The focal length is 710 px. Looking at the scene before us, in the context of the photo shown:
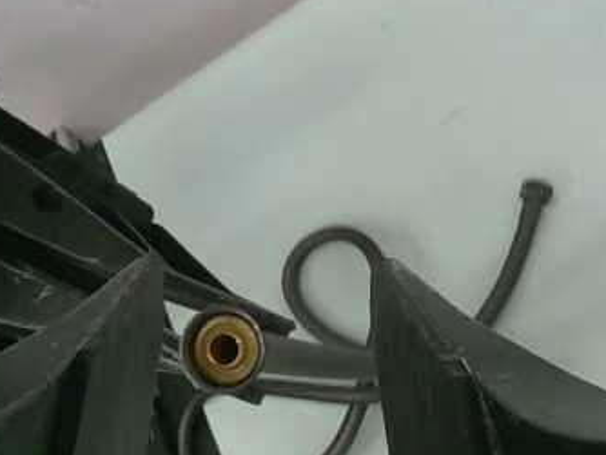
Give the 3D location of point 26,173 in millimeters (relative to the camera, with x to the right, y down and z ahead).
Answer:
(-77, -15, 195)

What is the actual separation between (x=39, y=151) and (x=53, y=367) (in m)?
0.157

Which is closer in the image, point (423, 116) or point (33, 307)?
point (33, 307)

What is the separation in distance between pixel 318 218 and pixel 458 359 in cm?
54.7

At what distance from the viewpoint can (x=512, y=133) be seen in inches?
23.77

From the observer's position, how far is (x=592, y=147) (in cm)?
57.1

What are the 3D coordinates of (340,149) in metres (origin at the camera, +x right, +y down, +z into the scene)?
(0.034, -0.073, 0.663)

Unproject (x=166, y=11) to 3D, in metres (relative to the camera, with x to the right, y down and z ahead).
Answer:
(-0.153, -0.242, 0.777)

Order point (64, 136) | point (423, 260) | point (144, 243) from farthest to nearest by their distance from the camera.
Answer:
point (64, 136) > point (423, 260) > point (144, 243)

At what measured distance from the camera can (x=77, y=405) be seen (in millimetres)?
83

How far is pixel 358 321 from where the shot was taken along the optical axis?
1.885 ft

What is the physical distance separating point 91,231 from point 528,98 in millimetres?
497

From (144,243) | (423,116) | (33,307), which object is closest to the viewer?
(33,307)

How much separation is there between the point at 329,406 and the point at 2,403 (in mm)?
497

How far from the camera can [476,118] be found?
0.624 m

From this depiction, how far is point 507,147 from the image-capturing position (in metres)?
0.599

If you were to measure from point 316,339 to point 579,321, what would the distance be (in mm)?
197

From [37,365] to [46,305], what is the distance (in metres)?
0.116

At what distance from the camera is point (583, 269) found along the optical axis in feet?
1.740

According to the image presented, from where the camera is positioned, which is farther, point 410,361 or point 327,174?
point 327,174

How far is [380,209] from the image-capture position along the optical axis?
618mm

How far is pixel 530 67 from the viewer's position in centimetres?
62.6
